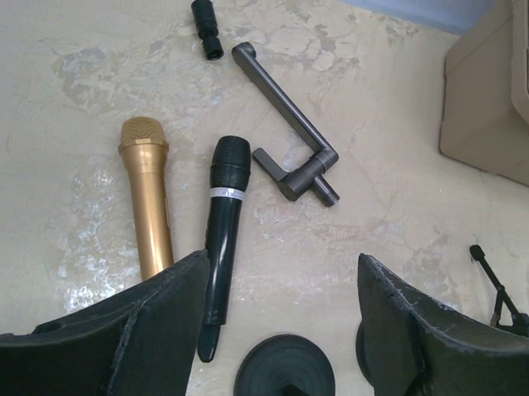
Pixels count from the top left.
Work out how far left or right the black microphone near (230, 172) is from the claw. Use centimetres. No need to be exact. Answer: 7 centimetres to the left
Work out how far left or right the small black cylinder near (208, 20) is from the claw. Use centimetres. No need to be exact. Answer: 11 centimetres to the left
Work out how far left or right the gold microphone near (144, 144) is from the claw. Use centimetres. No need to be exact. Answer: 15 centimetres to the left
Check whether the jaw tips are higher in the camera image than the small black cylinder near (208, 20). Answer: No
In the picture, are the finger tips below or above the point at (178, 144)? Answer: Below
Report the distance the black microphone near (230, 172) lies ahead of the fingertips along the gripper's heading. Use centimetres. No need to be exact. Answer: Roughly 20 centimetres
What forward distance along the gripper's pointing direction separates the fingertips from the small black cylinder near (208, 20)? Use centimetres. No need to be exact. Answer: Roughly 38 centimetres
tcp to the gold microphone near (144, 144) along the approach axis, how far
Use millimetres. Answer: Roughly 199 millimetres
